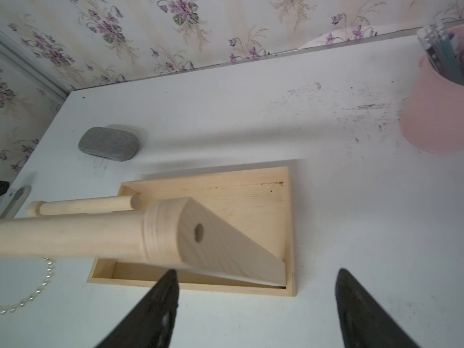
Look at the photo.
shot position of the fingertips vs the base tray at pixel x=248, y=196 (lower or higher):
Lower.
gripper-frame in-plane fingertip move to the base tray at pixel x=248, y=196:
0.3 inches to the left; 4.9 inches down.
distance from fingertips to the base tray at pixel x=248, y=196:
10.0 inches.
